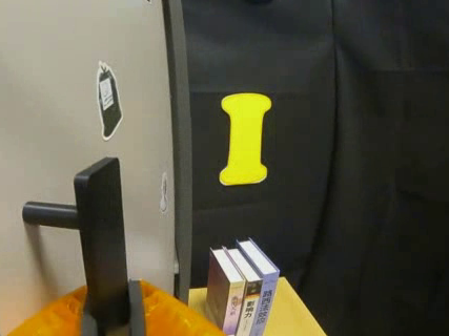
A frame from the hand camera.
- camera range to the spot at (308, 101): 1046 millimeters
- the spot at (342, 332) depth: 1104 millimeters
- the spot at (393, 276) distance from the spot at (308, 101): 686 millimeters
- dist the spot at (289, 58) to the spot at (367, 179): 491 millimeters
- the spot at (229, 111) depth value: 961 millimeters
- depth reading for the spot at (289, 58): 992 millimeters
- Euclidean distance the spot at (398, 207) to the spot at (342, 332): 573 millimeters
